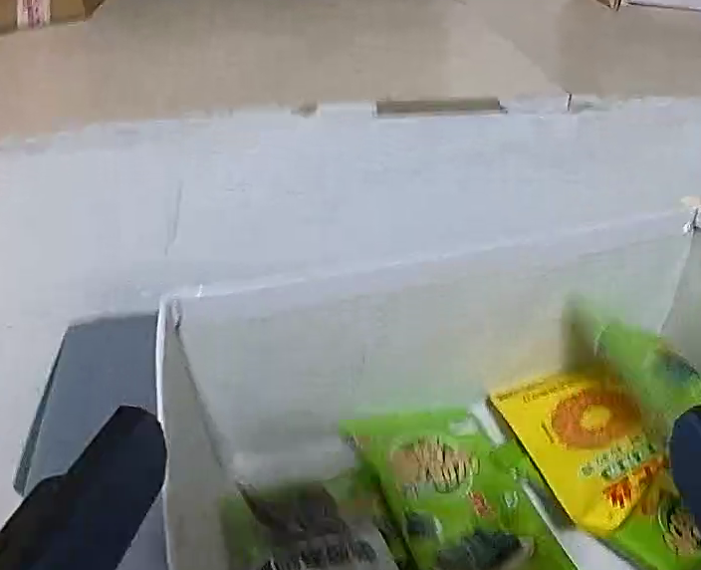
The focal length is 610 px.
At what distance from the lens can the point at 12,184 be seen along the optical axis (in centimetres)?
37.3

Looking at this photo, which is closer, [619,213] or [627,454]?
[627,454]

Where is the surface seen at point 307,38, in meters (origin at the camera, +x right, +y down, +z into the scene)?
(-0.041, -0.209, 0.494)

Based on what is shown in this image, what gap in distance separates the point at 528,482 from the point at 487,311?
0.293ft

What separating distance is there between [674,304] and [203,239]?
313mm

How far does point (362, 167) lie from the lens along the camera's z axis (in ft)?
1.328

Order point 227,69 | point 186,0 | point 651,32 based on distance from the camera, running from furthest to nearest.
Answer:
point 186,0, point 651,32, point 227,69

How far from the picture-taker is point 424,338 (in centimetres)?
29.6

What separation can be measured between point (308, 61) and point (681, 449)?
41.7cm

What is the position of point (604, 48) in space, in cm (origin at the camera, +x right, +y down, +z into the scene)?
(23.1, -21.6, 49.7)

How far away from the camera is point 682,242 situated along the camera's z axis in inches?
12.08

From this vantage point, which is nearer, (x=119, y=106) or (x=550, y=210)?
(x=119, y=106)

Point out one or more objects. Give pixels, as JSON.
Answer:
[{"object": "orange ring", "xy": [584, 440]}]

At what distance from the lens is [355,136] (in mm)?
389

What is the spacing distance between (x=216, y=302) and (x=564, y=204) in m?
0.296

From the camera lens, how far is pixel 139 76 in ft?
1.432

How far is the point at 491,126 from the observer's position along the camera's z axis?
0.398 m

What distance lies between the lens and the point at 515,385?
335 millimetres
